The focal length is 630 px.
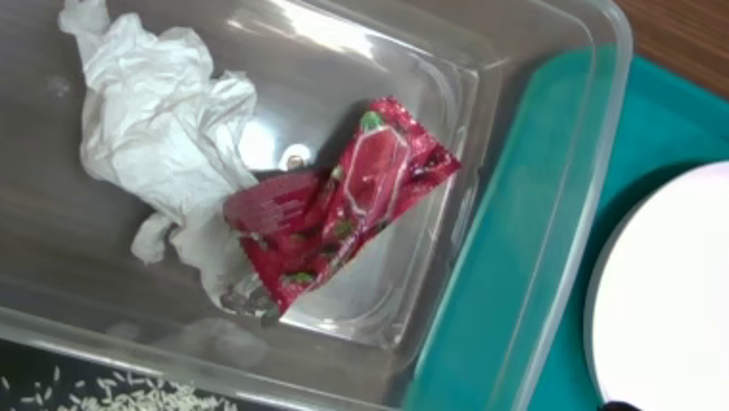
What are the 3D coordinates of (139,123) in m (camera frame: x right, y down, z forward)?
(-0.095, -0.034, 0.253)

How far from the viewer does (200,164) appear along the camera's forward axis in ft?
0.85

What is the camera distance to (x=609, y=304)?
38.0cm

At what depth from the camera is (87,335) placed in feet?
0.69

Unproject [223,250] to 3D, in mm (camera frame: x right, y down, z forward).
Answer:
(-65, 21, 282)

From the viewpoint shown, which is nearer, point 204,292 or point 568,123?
point 568,123

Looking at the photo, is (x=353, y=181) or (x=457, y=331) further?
(x=457, y=331)

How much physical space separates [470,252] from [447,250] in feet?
0.04

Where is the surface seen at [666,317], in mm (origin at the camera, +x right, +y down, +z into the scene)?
(178, 67, 392)

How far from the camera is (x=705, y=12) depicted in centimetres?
40.4

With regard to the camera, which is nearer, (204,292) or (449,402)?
(449,402)

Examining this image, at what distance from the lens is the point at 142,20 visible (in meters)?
0.30

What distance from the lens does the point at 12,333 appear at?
0.20 meters

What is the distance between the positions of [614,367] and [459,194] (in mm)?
142

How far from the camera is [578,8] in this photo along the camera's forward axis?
0.830 feet

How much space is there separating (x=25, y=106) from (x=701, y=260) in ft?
1.28

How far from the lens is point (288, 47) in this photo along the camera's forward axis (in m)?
0.32

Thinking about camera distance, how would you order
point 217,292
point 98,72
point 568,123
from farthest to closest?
point 217,292
point 568,123
point 98,72

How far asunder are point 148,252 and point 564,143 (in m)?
0.20

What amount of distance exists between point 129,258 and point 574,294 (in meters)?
0.25

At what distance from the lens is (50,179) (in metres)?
0.29

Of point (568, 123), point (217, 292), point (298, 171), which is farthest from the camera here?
point (298, 171)

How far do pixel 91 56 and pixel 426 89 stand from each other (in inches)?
6.96
